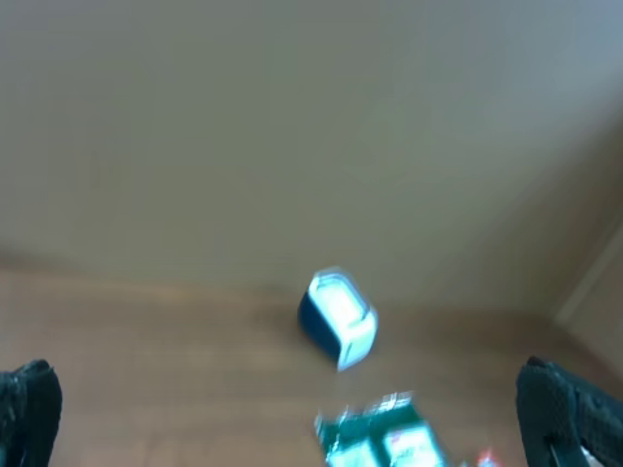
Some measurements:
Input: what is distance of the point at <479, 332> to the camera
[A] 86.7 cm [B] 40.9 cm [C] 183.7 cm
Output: [A] 86.7 cm
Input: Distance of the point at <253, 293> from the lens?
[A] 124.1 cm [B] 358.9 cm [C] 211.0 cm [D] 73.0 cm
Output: [D] 73.0 cm
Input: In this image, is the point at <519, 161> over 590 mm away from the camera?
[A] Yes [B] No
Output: [A] Yes
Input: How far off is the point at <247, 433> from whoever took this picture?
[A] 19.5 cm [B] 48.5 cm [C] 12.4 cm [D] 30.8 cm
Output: [B] 48.5 cm
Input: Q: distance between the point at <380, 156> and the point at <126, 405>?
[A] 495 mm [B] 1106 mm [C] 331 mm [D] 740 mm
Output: [A] 495 mm
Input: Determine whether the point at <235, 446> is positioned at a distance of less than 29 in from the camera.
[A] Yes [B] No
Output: [A] Yes
